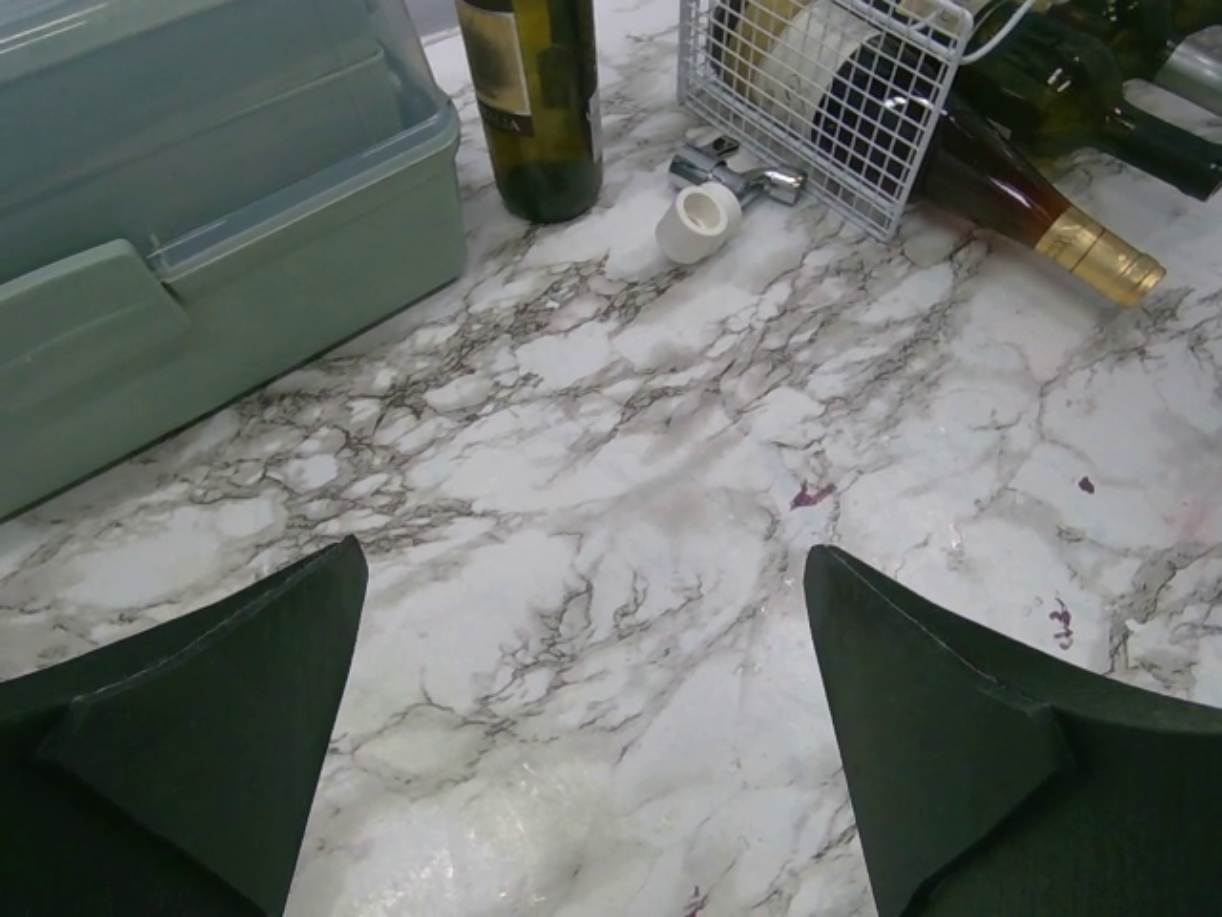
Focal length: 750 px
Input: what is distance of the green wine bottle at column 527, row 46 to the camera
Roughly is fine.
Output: 0.39 m
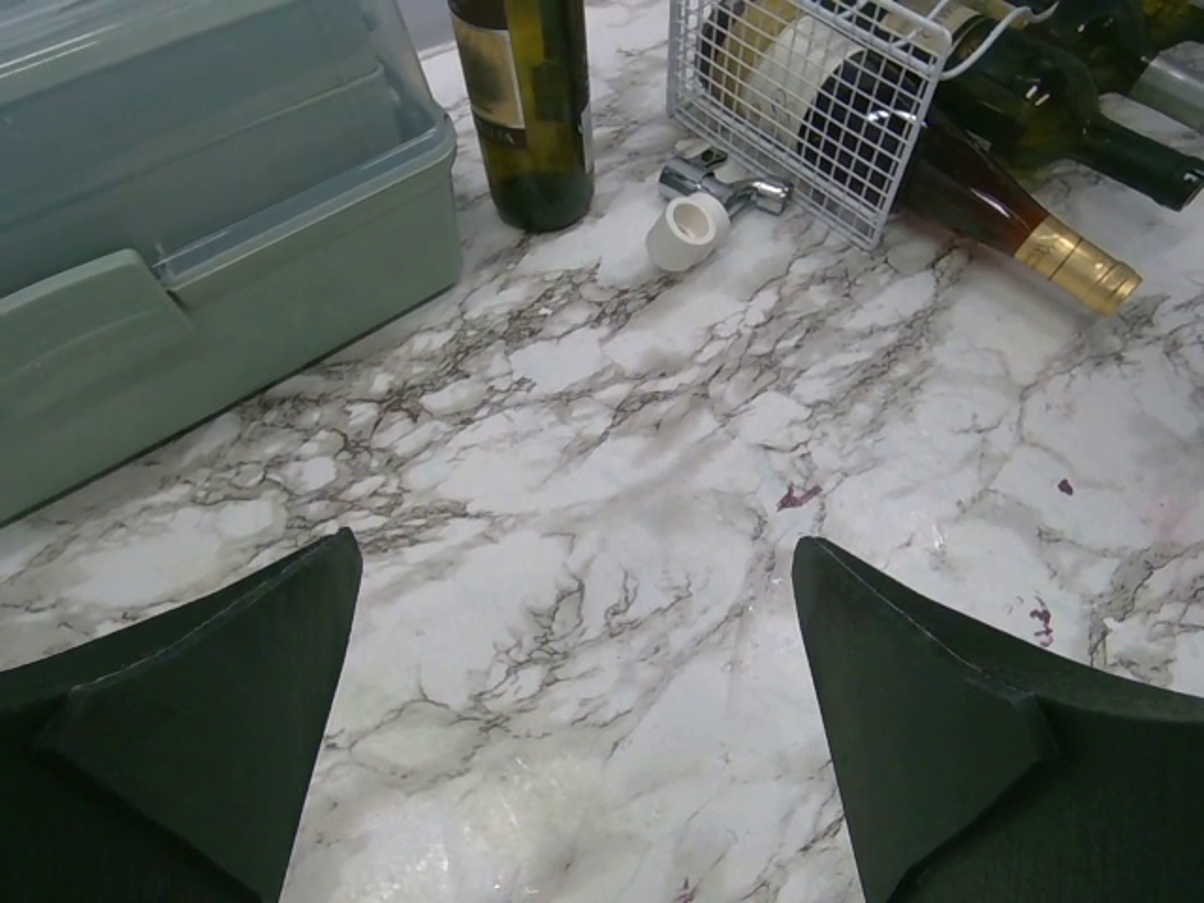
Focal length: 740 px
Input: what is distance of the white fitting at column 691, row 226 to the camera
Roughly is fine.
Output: 0.46 m
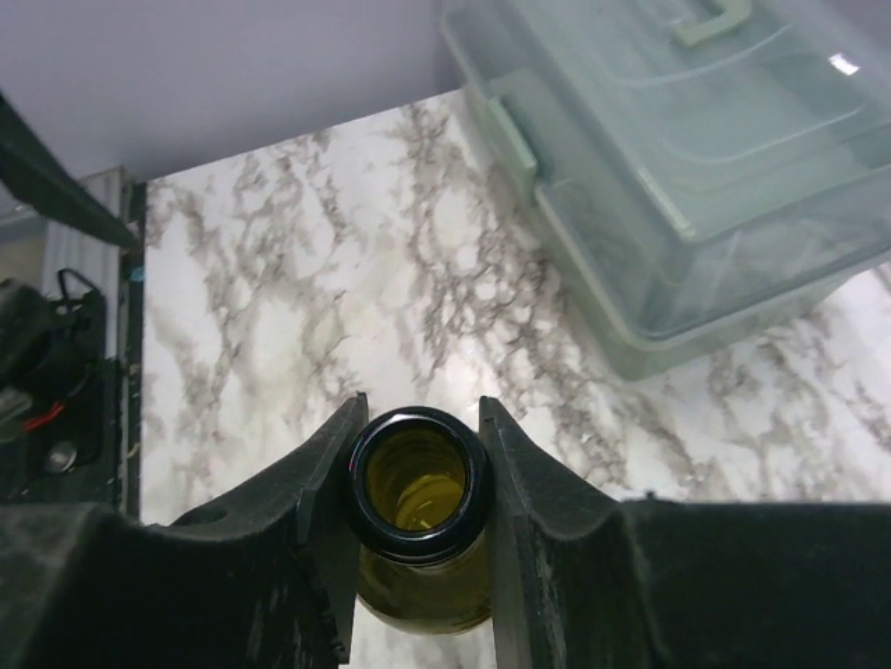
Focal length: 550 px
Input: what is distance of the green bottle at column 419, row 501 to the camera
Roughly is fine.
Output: 0.13 m
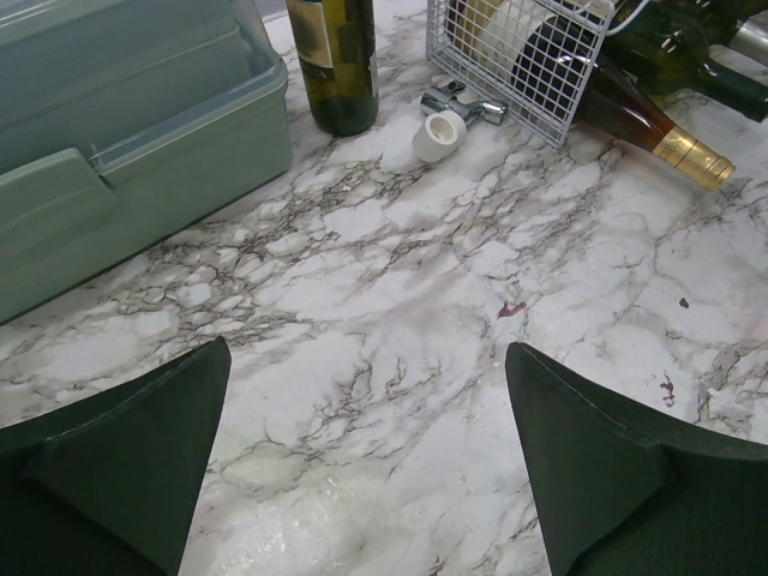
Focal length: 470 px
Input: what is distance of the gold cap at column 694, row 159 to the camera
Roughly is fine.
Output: 0.41 m
